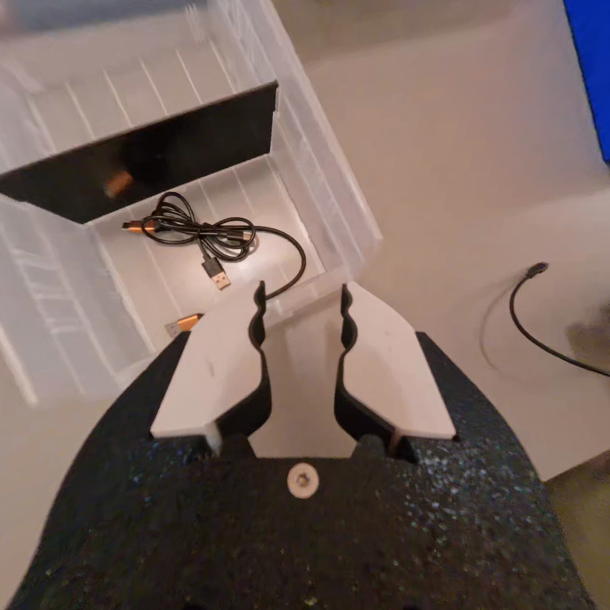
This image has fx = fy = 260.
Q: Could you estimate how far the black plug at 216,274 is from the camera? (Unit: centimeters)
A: 23.7 cm.
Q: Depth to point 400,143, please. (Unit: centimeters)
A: 27.4 cm.
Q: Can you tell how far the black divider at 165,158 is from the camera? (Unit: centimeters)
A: 20.1 cm.
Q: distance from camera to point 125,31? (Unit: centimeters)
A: 24.3 cm.
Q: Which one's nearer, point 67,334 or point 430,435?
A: Point 430,435.
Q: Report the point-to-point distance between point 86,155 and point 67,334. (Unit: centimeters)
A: 11.8 cm.
